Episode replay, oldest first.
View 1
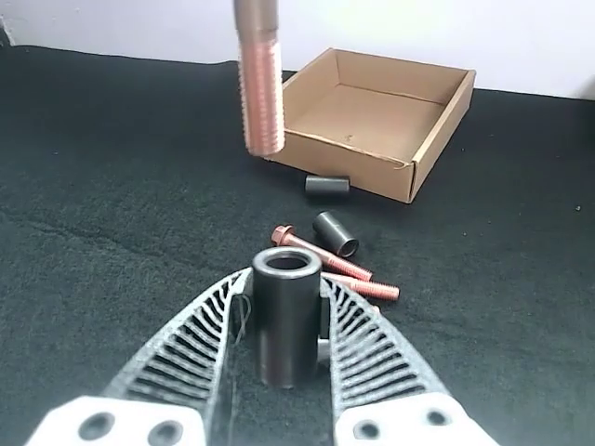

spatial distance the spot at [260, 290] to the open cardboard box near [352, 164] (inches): 9
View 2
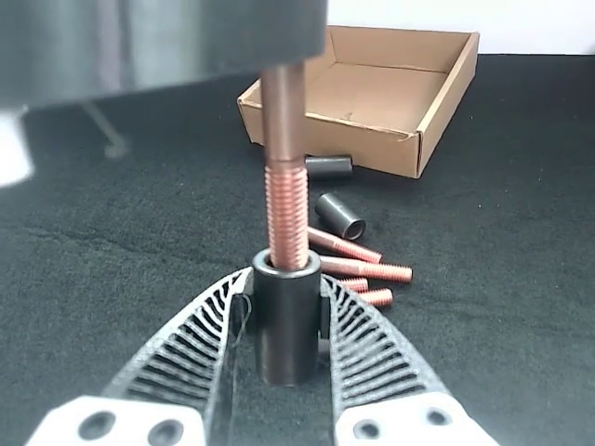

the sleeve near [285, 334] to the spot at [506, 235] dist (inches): 8
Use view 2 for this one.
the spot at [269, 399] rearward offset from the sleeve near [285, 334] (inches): 4
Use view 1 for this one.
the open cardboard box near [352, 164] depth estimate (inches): 13
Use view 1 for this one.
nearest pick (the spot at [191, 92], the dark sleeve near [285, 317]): dark sleeve near [285, 317]
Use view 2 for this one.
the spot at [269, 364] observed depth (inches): 5
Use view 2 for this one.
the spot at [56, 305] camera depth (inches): 11
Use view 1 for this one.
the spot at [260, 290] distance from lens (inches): 5
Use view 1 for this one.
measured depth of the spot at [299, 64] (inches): 20
